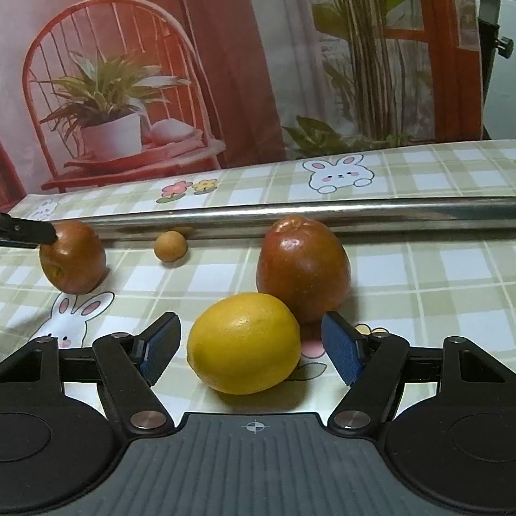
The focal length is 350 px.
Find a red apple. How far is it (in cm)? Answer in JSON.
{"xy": [303, 267], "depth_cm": 21.9}
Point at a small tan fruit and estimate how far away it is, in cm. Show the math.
Pixel: (171, 247)
Opposite edges: (153, 249), (187, 244)
Size in the image = √((187 − 153)² + (249 − 244)²) = 34 px
Actual size ≈ 3.5 cm
Distance from the camera = focal length × actual size / size in the image = 350 × 3.5 / 34 = 36.0 cm
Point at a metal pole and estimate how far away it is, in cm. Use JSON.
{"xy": [406, 212], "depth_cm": 28.2}
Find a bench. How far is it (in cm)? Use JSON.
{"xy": [475, 284], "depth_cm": 23.0}
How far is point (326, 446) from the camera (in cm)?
5.1
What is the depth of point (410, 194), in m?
0.35
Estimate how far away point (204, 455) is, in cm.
4.9
